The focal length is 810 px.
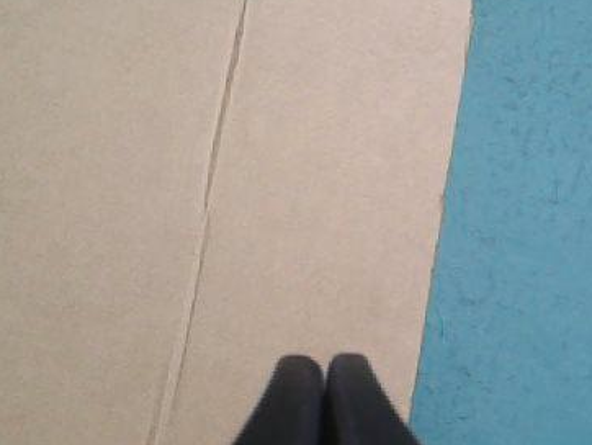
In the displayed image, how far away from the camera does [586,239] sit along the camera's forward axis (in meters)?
0.346

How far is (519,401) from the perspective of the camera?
0.336 meters

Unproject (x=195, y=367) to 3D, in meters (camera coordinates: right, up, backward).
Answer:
(-0.042, -0.060, -0.338)

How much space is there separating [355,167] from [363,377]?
0.248 m

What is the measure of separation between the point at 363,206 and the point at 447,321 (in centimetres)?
6.0

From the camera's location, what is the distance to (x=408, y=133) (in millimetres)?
354

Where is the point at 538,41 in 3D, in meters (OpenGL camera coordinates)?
(0.109, 0.081, -0.360)

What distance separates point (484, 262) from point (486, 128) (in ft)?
0.195

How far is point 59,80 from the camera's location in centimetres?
36.0

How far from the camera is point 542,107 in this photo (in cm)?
35.5

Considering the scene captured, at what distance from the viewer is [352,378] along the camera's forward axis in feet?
0.359

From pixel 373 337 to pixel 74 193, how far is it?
0.468 ft

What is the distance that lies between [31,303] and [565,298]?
0.224 metres

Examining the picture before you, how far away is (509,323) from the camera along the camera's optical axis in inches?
13.41

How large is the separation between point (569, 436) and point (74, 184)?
0.233m

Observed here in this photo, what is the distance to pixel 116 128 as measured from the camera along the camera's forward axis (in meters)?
0.356

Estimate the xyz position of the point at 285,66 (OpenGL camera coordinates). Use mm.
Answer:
(-5, 70, -360)

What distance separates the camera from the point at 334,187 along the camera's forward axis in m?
0.351
